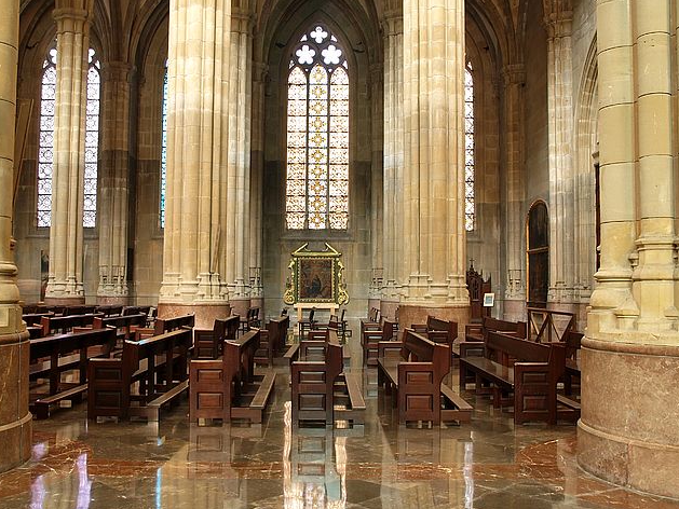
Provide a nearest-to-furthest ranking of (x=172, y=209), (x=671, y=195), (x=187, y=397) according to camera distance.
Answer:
(x=671, y=195) < (x=187, y=397) < (x=172, y=209)

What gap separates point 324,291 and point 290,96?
32.6 feet

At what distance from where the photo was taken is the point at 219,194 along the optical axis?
1604 centimetres

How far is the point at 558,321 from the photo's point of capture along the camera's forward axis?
74.1 feet

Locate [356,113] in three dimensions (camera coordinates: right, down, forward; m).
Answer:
(0.83, -6.75, 31.05)

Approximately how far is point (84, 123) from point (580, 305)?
18.3 m

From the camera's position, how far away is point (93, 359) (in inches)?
297

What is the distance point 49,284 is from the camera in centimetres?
2218

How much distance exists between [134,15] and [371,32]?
35.2 feet

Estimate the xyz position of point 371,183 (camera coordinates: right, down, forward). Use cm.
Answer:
(152, -332, 3038)

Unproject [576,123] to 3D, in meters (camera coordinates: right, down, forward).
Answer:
(8.22, -4.54, 22.31)

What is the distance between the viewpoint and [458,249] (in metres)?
15.3

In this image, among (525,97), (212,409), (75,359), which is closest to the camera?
(212,409)

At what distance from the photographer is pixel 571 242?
2241 centimetres

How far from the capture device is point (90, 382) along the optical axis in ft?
24.3

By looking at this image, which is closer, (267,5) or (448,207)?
(448,207)

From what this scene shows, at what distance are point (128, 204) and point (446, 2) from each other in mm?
19599

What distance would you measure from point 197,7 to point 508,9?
688 inches

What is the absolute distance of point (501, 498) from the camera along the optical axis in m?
4.70

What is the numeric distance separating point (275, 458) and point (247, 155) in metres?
18.2

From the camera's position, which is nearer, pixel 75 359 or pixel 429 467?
pixel 429 467

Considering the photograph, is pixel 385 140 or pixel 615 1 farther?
pixel 385 140

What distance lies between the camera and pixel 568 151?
74.1ft
